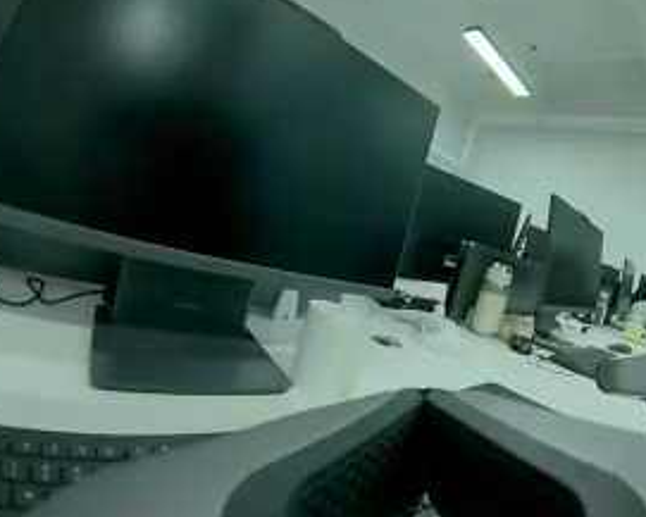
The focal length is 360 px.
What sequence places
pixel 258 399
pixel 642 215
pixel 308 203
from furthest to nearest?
pixel 642 215 → pixel 308 203 → pixel 258 399

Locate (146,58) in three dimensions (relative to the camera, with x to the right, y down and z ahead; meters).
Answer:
(-0.181, -0.186, 0.318)

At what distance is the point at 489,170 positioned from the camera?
450.8 cm

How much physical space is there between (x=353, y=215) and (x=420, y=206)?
715mm

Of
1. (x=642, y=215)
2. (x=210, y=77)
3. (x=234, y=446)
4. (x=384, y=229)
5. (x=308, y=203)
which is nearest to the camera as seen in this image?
(x=234, y=446)

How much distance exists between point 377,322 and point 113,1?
2.446ft

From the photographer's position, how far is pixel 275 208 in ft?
1.378

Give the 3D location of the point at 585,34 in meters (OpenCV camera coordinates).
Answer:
(2.577, -2.296, 2.567)

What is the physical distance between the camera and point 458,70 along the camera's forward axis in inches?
161.00

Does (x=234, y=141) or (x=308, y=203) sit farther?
(x=308, y=203)

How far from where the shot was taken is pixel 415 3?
3173mm

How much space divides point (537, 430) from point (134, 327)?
1.500 ft

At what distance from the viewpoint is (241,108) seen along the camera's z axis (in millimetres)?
376

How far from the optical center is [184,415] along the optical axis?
0.328 meters

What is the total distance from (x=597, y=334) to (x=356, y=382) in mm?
1471

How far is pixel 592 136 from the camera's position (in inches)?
135.90

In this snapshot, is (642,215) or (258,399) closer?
(258,399)

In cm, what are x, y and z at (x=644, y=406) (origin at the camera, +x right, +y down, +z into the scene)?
(65.3, 34.8, 55.1)

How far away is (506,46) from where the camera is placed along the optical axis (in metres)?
3.316

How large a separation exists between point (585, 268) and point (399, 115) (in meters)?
0.918

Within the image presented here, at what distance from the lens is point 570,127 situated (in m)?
3.643

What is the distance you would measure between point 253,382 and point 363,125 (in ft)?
1.125

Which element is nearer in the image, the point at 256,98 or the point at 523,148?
the point at 256,98
